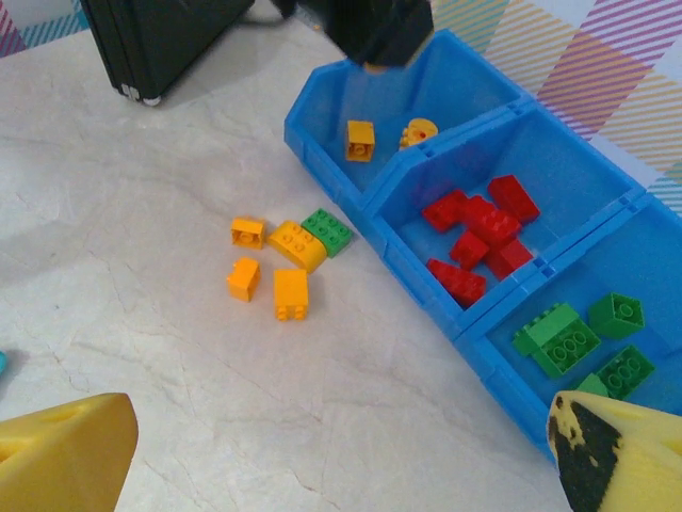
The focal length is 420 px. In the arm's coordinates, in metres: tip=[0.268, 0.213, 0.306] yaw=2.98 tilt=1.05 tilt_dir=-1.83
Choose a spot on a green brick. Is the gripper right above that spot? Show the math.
Green brick: pixel (335, 235)
Where the gripper would land: (282, 500)
Gap right in the image ~ 0.041 m
Gap up in the image ~ 0.249 m
Image right, in the arm's axes = (cos(yaw), sin(yaw)) = (cos(2.98), sin(2.98)) = (-0.987, 0.161)
Image up, in the arm's axes = (-sin(yaw), cos(yaw)) = (-0.161, -0.987)
Move = gap right * image right + gap up * image up = 0.041 * (-0.987, 0.161) + 0.249 * (-0.161, -0.987) = (-0.081, -0.239) m
New position = tip + move = (0.268, 0.213) + (-0.081, -0.239) = (0.187, -0.026) m
Length of the move = sqrt((-0.081)**2 + (-0.239)**2) = 0.252 m
Lined up (within 0.02 m)? 0.252 >= 0.02, so no
